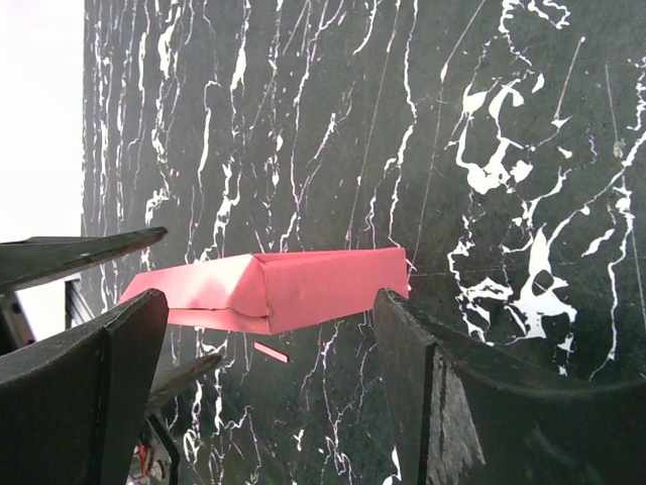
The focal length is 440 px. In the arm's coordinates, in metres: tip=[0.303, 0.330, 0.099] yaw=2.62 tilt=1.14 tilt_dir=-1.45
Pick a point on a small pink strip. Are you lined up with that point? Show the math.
Small pink strip: at (279, 356)
Where the gripper would land, going straight down: (339, 288)
Error right in the picture ≈ -0.103 m
Error up in the picture ≈ -0.060 m
Picture right, in the arm's axes = (cos(yaw), sin(yaw)) = (cos(2.62), sin(2.62)) = (-0.867, 0.498)
Picture up, in the arm's axes = (-sin(yaw), cos(yaw)) = (-0.498, -0.867)
Move = error right × picture right + error up × picture up = -0.103 × (-0.867, 0.498) + (-0.060) × (-0.498, -0.867) = (0.119, 0.001) m
Target = tip + move = (0.303, 0.330) + (0.119, 0.001) = (0.422, 0.331) m
Distance to move = √(0.119² + 0.001²) = 0.119 m
Lined up (within 0.02 m)? 0.119 ≥ 0.02, so no
